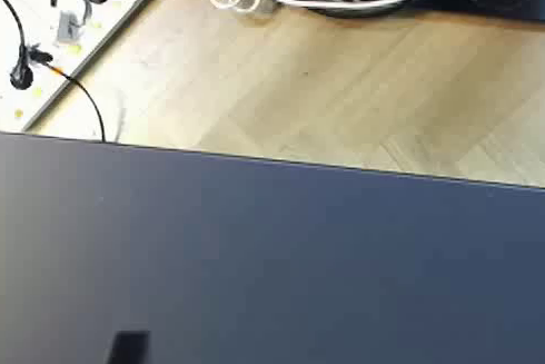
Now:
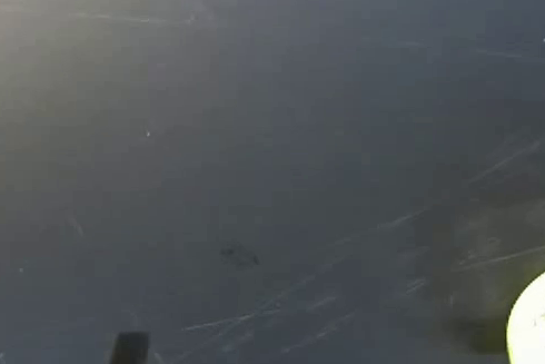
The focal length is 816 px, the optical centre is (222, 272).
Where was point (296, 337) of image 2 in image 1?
out of view
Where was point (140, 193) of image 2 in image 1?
out of view
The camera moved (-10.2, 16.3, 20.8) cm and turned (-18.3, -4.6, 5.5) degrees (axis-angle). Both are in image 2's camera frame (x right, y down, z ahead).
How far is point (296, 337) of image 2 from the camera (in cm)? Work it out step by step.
Match in image 1: out of view, so can't triangulate
Depth by eye ≈ 43.2 cm
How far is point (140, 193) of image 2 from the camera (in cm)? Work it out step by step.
Match in image 1: out of view, so can't triangulate
Depth by eye ≈ 41.1 cm
